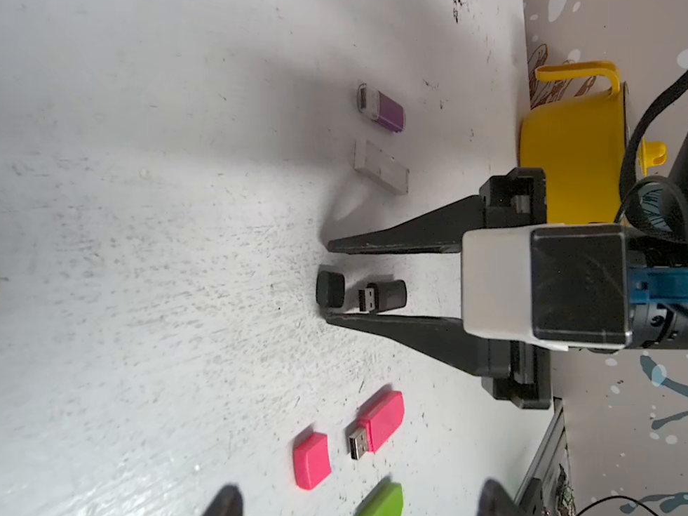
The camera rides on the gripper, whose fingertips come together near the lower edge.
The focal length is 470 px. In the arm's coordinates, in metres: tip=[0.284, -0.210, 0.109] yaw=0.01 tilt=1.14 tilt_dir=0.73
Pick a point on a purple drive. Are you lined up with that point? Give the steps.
Purple drive: at (381, 108)
Where the gripper would land, going straight down: (92, 442)
Offset right in the picture ≈ 0.159 m
Offset up in the picture ≈ 0.156 m
Picture right, in the arm's axes = (cos(yaw), sin(yaw)) = (cos(0.01), sin(0.01)) = (1.000, 0.010)
Picture up, in the arm's axes = (-sin(yaw), cos(yaw)) = (-0.010, 1.000)
Move = offset right × picture right + offset up × picture up = 0.159 × (1.000, 0.010) + 0.156 × (-0.010, 1.000) = (0.157, 0.158) m
Goal = tip + move = (0.284, -0.210) + (0.157, 0.158) = (0.441, -0.052) m
Distance to move = √(0.157² + 0.158²) = 0.223 m
Lined up (within 0.02 m)? 0.223 ≥ 0.02, so no
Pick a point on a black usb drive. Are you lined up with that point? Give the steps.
Black usb drive: at (383, 296)
Where the gripper would land, going straight down: (92, 442)
Offset right in the picture ≈ 0.161 m
Offset up in the picture ≈ 0.047 m
Picture right, in the arm's axes = (cos(yaw), sin(yaw)) = (cos(0.01), sin(0.01)) = (1.000, 0.010)
Picture up, in the arm's axes = (-sin(yaw), cos(yaw)) = (-0.010, 1.000)
Move = offset right × picture right + offset up × picture up = 0.161 × (1.000, 0.010) + 0.047 × (-0.010, 1.000) = (0.161, 0.049) m
Goal = tip + move = (0.284, -0.210) + (0.161, 0.049) = (0.445, -0.161) m
Distance to move = √(0.161² + 0.049²) = 0.168 m
Lined up (within 0.02 m)? 0.168 ≥ 0.02, so no
